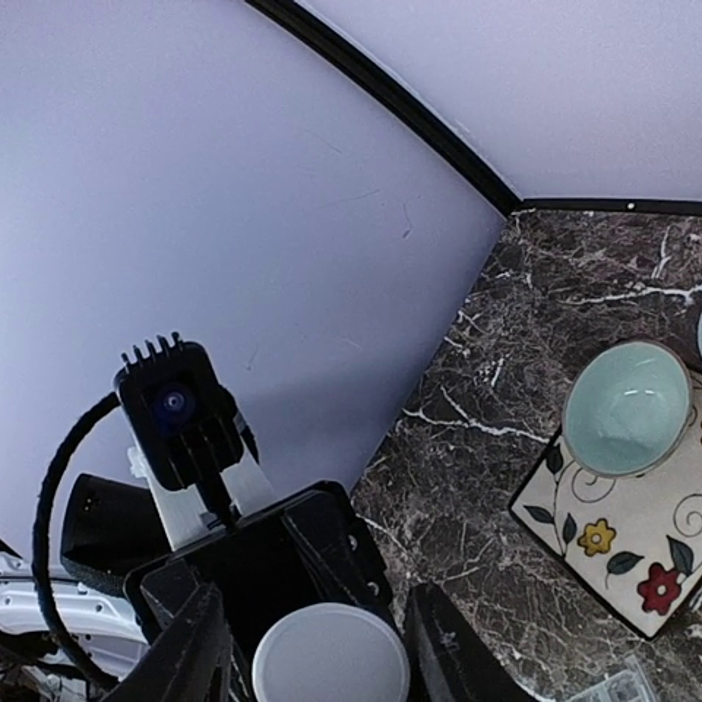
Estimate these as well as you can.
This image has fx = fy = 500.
Is the floral square tile located at 632,537 to the left or right of the gripper in the image?
right
Should the gripper translate right or left in the image frame to decrease separation from the teal bowl located at 629,402?
right
To drag the floral square tile located at 632,537 across to the teal bowl located at 629,402, does it go up or down in the image?
up
Would 500 mm of travel straight ahead put the fingertips further forward than the teal bowl located at 629,402? Yes or no?
yes
